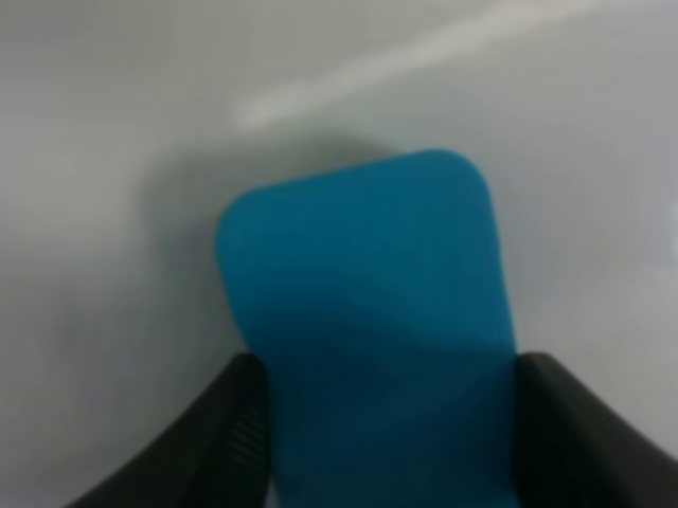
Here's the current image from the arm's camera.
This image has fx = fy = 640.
### In the actual world, the eraser near [366, 316] is how far from point [481, 397]? Answer in inches. Round it.
roughly 1 inch

### In the actual world, point [84, 231] is how far from point [465, 393]? Answer in inches. Round it.
roughly 3 inches

### In the actual world, point [529, 116] is how far from point [84, 202]? Answer in inches. Round it.
roughly 3 inches

### In the actual world, point [236, 384] is how far from point [503, 394]? Answer in inches. Round it.
roughly 2 inches

